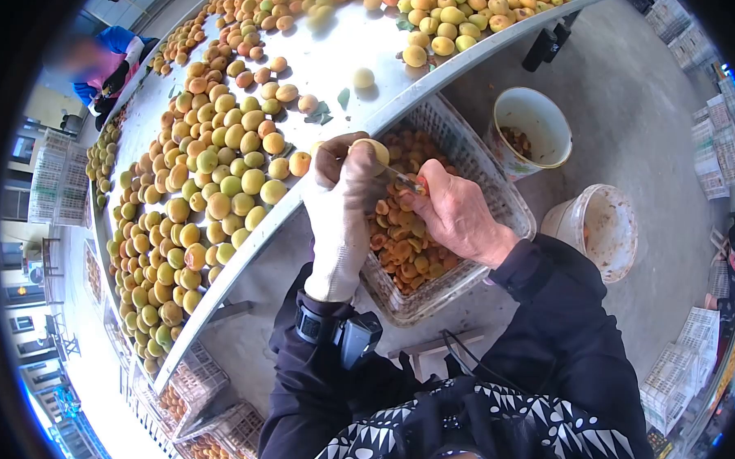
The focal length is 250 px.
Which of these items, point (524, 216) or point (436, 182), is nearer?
point (436, 182)

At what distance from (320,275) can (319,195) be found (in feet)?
0.250

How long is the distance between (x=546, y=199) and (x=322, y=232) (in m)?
0.745

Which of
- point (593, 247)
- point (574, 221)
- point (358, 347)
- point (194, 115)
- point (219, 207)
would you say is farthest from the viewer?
point (593, 247)

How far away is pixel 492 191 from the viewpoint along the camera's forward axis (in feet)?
1.691

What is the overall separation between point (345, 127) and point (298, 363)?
13.12 inches

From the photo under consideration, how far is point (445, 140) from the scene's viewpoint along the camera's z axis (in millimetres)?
585

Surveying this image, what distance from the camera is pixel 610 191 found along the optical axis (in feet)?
1.421

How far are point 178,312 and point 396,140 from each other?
2.282 feet

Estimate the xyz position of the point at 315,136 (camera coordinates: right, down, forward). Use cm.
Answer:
(-8.4, -14.8, 37.5)

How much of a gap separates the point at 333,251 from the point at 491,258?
170 millimetres

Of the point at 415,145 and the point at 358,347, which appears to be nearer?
the point at 358,347

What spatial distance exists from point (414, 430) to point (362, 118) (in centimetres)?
41.1

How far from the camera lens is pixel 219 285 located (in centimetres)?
33.3

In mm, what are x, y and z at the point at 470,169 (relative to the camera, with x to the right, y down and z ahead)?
(241, -146, 548)

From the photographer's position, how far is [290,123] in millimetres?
394

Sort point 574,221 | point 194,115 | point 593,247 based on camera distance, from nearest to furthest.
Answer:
1. point 194,115
2. point 574,221
3. point 593,247

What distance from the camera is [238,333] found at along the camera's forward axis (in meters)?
0.822

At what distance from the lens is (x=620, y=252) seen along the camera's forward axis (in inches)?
17.24

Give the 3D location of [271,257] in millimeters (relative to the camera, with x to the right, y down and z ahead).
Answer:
(-313, 86, 773)

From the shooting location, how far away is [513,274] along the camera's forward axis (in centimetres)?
24.3

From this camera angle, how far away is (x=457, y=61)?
0.301 meters

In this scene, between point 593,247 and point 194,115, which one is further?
point 593,247
